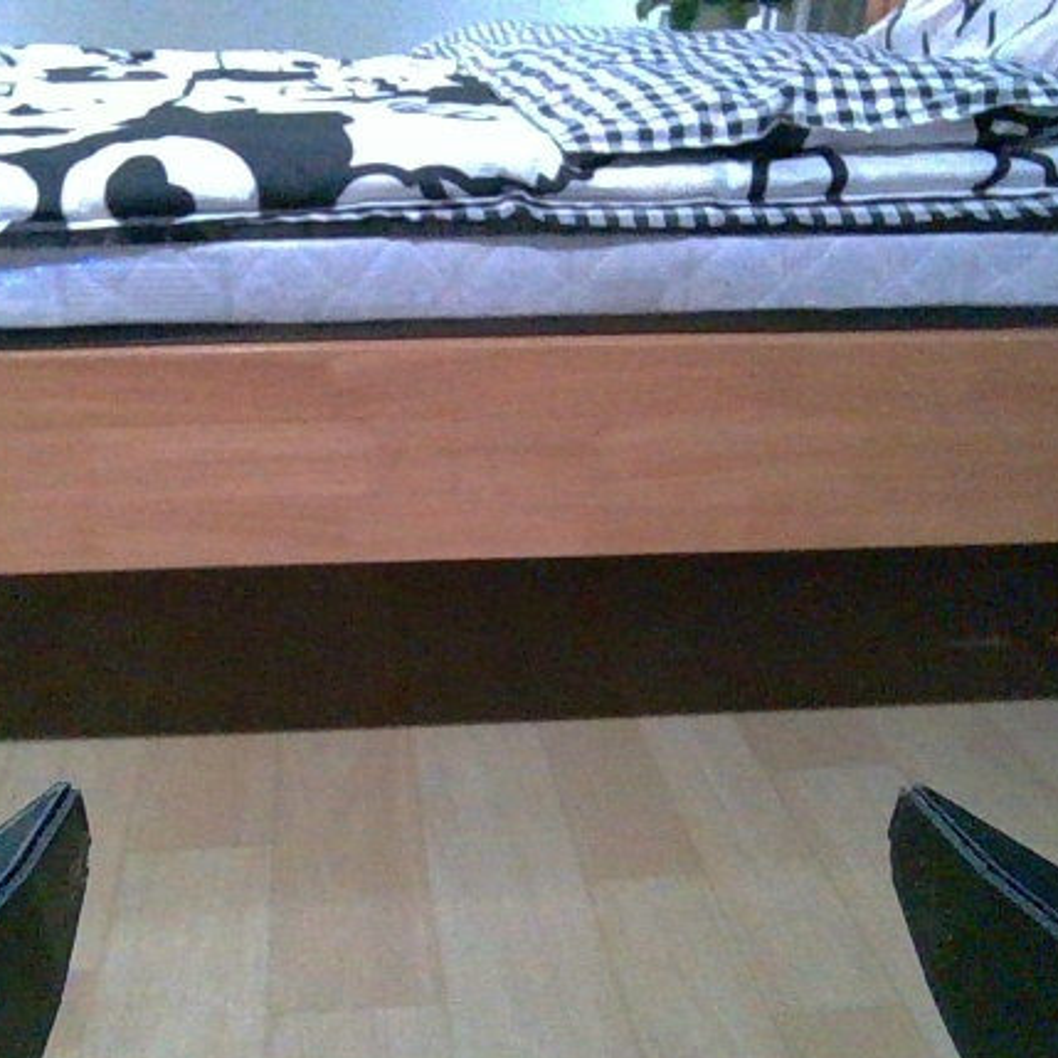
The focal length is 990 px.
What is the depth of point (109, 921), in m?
0.778
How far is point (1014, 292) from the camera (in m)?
0.718
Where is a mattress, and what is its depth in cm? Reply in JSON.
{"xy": [257, 282], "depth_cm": 66.5}
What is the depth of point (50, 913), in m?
0.091
